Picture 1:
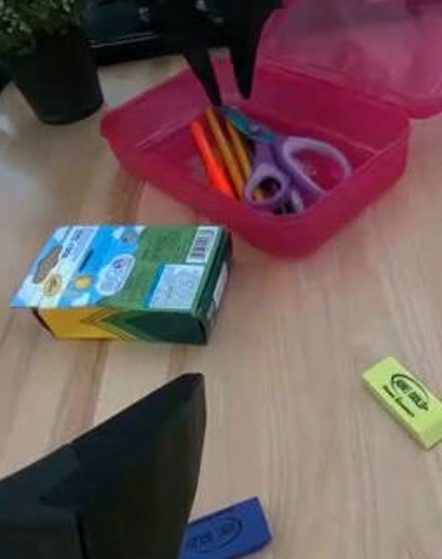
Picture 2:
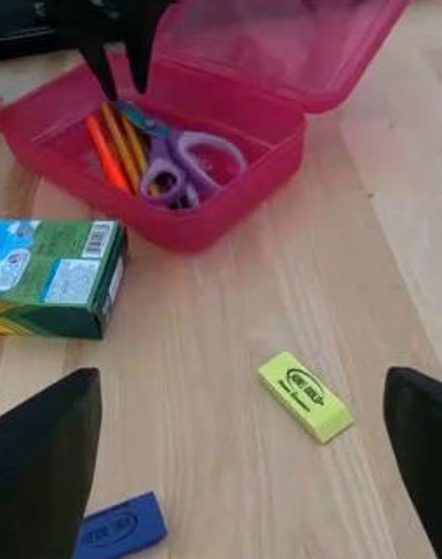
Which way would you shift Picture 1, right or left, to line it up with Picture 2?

Left

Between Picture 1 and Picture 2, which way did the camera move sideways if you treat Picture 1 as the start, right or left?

Right

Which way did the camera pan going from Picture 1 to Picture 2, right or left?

Right

